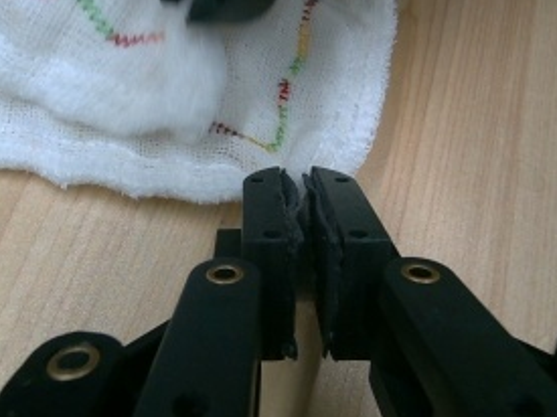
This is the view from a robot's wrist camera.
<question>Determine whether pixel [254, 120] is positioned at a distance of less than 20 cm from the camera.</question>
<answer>Yes</answer>
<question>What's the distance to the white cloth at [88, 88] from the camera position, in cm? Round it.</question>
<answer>Roughly 12 cm</answer>
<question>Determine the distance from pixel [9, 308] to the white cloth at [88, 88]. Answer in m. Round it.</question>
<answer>Roughly 0.06 m</answer>
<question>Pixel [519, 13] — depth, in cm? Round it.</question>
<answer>Roughly 15 cm</answer>
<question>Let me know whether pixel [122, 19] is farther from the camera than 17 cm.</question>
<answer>No</answer>
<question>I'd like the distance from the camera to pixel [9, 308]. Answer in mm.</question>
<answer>Roughly 103 mm</answer>
